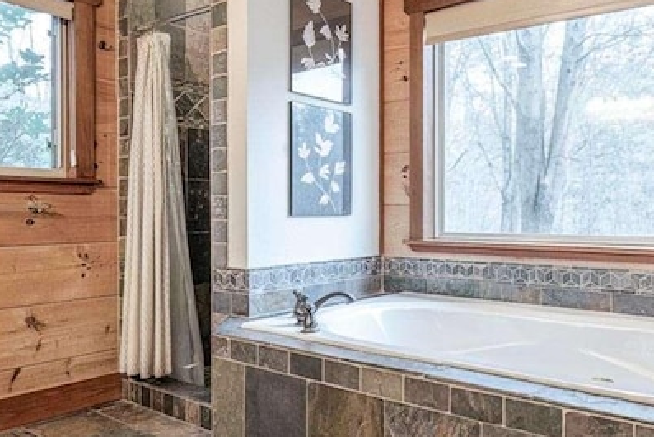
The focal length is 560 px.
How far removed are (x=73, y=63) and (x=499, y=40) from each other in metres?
2.06

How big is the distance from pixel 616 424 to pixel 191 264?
237 centimetres

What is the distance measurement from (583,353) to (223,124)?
1.68 metres

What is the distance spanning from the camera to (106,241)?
297 centimetres

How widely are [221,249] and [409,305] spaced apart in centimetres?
86

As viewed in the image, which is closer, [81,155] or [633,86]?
[633,86]

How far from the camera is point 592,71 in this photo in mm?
2295

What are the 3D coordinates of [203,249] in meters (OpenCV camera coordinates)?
(-0.66, 0.17, 3.15)

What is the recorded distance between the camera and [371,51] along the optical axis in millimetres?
2818

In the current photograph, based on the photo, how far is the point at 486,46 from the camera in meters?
2.64

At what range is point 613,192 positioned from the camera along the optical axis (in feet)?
7.31

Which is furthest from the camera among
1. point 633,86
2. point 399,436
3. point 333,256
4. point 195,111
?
point 195,111

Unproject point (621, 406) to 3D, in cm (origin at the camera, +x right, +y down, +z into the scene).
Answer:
(67, 42, 120)

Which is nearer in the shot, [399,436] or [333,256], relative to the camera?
[399,436]

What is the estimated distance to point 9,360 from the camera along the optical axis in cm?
267

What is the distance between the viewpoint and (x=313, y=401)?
1.80m

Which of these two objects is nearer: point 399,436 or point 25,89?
point 399,436

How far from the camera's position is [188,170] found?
123 inches

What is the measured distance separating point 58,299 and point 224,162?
1.17m

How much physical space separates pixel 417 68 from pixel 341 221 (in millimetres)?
852

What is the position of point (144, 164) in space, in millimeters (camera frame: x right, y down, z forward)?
(-852, -259, 2755)

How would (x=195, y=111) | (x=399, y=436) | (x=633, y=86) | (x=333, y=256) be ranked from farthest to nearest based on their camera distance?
(x=195, y=111) → (x=333, y=256) → (x=633, y=86) → (x=399, y=436)

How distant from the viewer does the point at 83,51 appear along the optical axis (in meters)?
2.85
